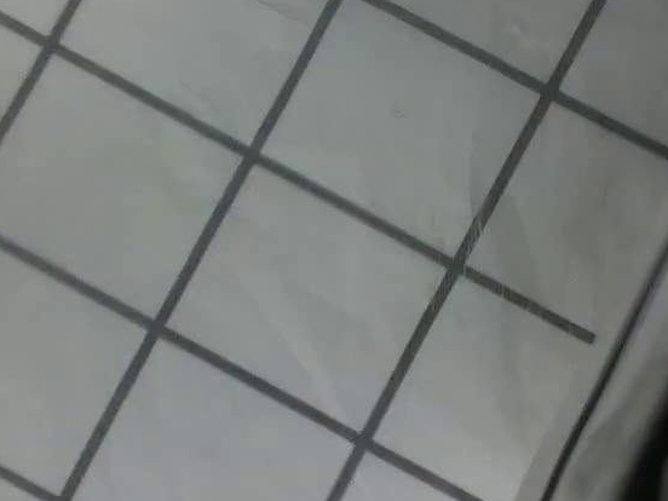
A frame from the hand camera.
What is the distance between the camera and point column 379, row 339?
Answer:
22.7 centimetres
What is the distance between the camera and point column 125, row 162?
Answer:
23.5 centimetres
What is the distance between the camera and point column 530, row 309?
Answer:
22.5 centimetres
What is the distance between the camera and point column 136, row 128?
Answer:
23.5 centimetres
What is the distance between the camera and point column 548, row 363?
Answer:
22.3 centimetres
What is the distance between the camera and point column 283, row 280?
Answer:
22.9 centimetres
